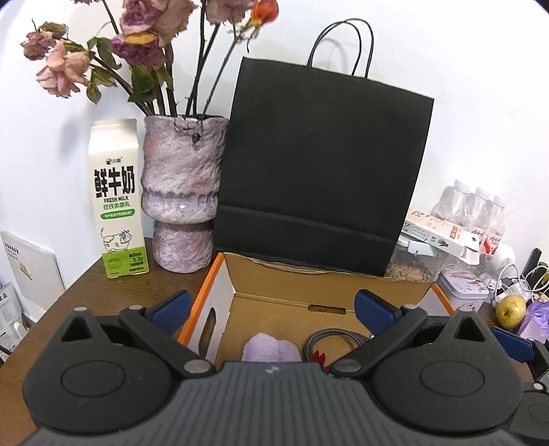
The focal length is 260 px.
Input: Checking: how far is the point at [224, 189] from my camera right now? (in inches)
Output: approx. 12.9 inches
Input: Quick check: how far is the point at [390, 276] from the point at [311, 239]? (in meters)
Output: approx. 0.136 meters
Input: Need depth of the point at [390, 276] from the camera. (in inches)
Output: approx. 13.7 inches
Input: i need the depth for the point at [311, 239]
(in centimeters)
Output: approx. 34.0 centimeters
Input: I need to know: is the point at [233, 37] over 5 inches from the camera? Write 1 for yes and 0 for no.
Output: 1
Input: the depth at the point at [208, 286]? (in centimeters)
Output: approx. 26.3 centimeters
